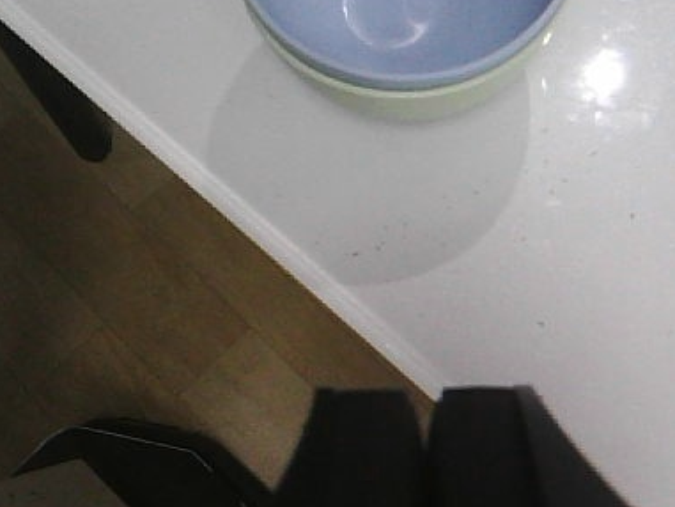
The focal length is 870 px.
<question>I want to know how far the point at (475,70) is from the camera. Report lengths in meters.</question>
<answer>0.308 meters</answer>
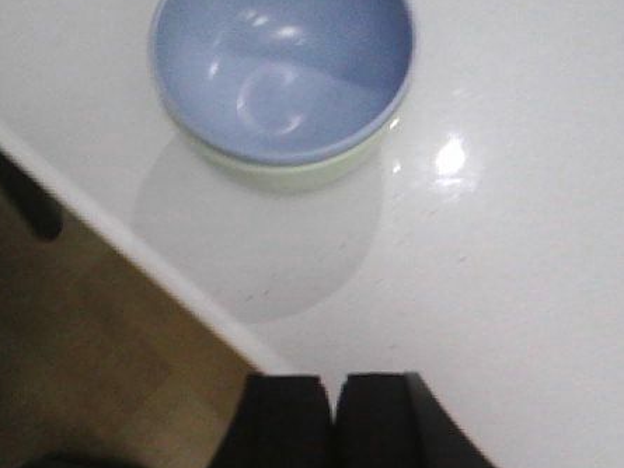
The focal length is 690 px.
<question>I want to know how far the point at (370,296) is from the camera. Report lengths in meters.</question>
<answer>0.363 meters</answer>
